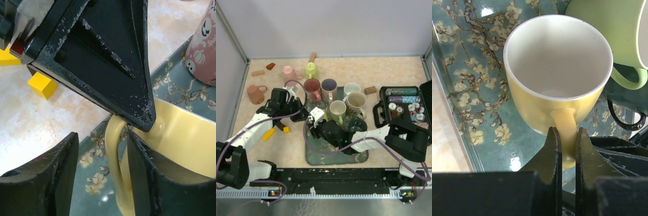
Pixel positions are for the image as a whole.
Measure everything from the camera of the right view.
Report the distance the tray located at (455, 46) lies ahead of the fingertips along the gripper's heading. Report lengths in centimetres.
7.1 cm
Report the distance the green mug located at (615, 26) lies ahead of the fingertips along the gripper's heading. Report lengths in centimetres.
9.6 cm
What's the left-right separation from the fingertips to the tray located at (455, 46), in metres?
left by 0.097 m
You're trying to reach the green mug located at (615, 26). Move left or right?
right
